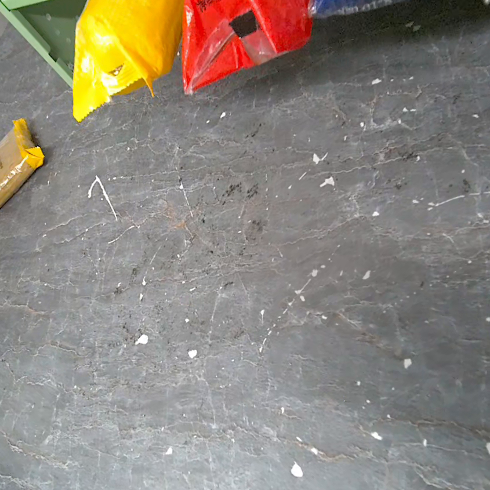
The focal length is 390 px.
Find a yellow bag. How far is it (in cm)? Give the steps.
Location: (129, 24)
Endpoints: (80, 15), (178, 42)
Size in the image = √((178 - 80)² + (42 - 15)²) = 102 px
Real size ≈ 5.7 cm
Distance = focal length · real size / size in the image = 390 · 5.7 / 102 = 21.8 cm
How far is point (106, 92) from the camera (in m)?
0.241
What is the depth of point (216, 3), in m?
0.197
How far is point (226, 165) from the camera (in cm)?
36.0
